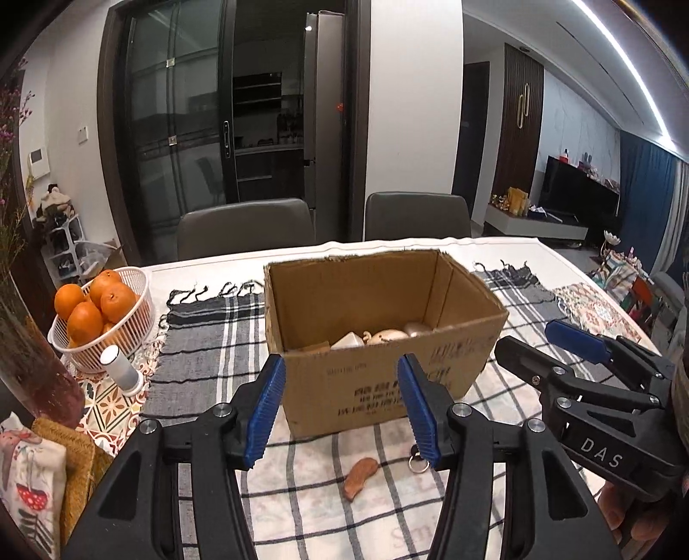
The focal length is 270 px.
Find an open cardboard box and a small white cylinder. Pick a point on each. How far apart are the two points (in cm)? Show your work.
Open cardboard box: pixel (388, 375), depth ≈ 22.6 cm
Small white cylinder: pixel (121, 369), depth ≈ 26.7 cm
Difference across the image ≈ 35.5 cm
Depth difference = 26.7 - 22.6 = 4.1 cm
Total distance = √(difference across the image² + depth difference²) = √(35.5² + 4.1²) = 35.7 cm
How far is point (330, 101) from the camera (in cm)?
128.1
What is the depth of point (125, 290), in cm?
32.6
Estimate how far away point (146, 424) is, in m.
0.061
